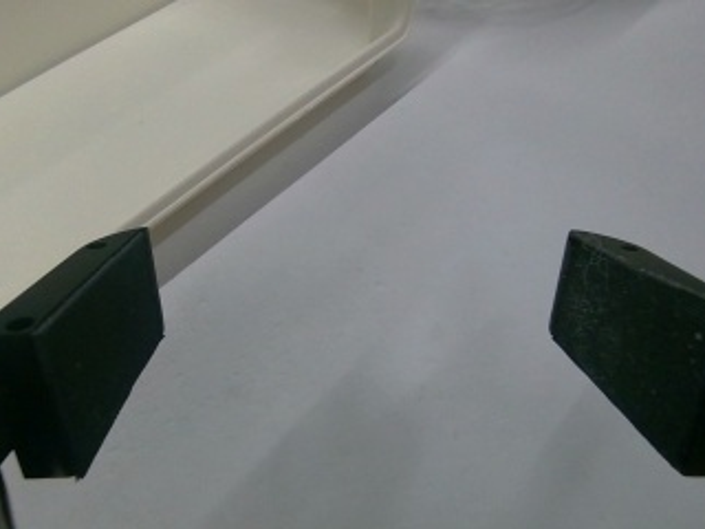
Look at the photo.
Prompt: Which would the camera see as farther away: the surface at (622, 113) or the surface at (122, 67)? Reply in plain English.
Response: That would be the surface at (122, 67).

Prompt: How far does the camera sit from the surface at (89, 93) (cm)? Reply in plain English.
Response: It's 25.8 cm away.

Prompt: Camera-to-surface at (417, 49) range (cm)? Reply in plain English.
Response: The depth is 24.8 cm.

